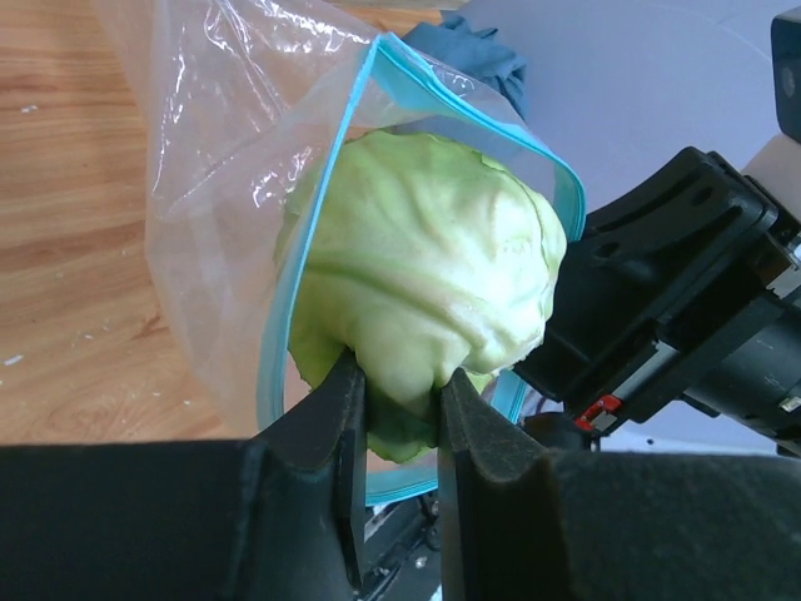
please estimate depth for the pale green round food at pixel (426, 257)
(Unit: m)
0.121 m

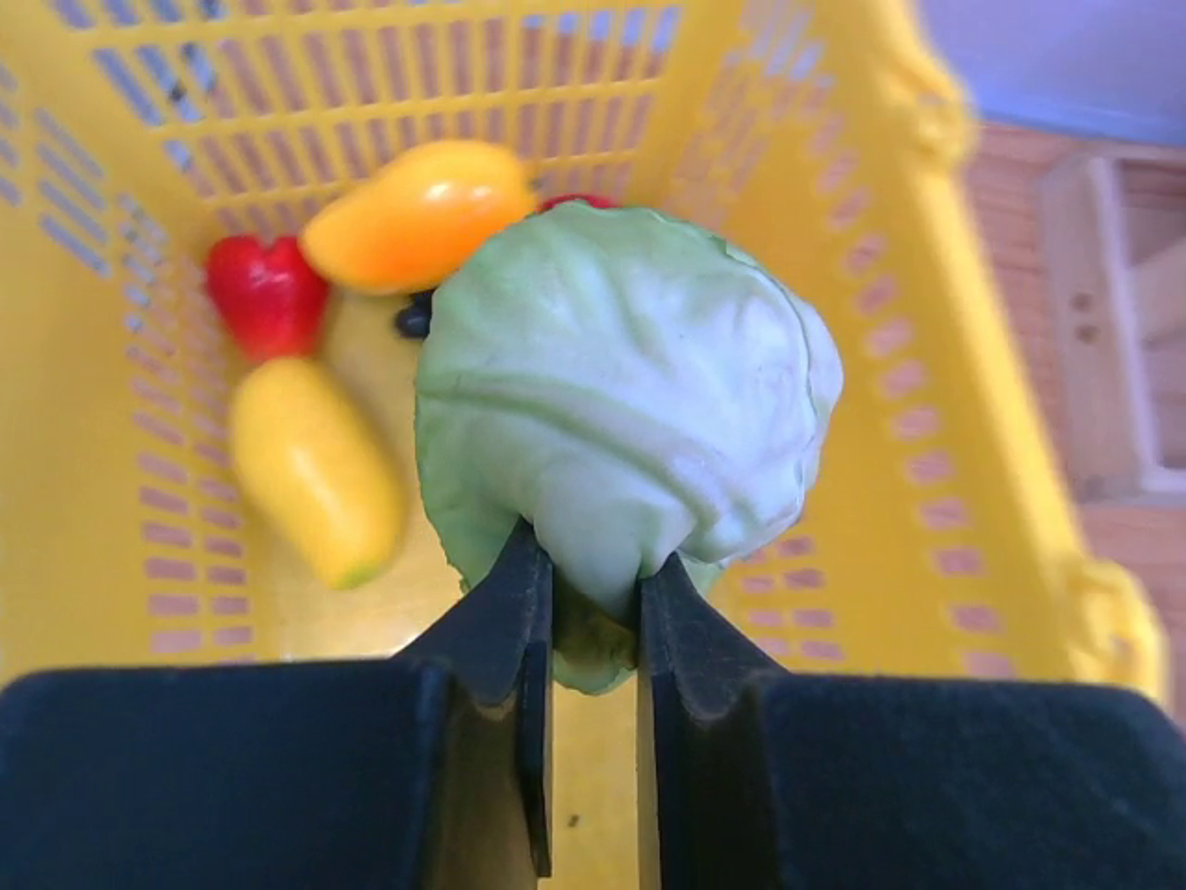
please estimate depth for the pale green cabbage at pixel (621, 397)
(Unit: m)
0.117 m

